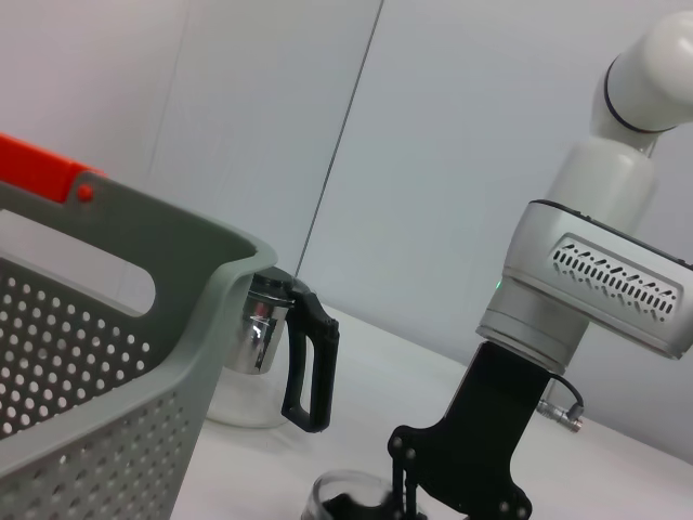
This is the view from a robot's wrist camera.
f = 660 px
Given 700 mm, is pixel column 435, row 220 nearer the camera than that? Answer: No.
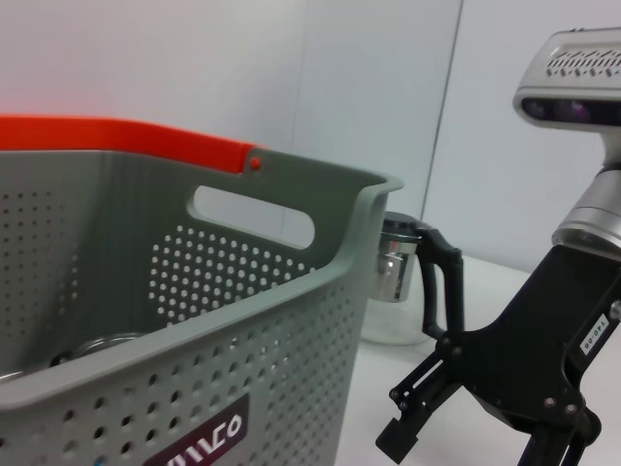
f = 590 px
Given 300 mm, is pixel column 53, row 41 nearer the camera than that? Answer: No.
